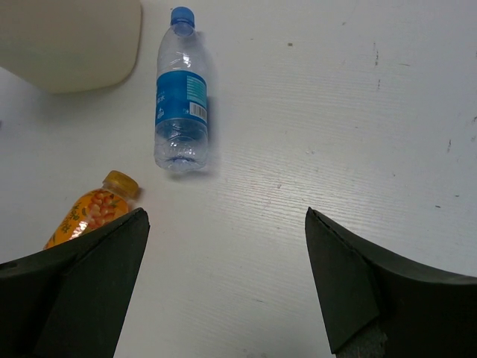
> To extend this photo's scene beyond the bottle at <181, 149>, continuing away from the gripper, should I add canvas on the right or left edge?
left
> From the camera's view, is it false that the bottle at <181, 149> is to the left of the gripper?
no
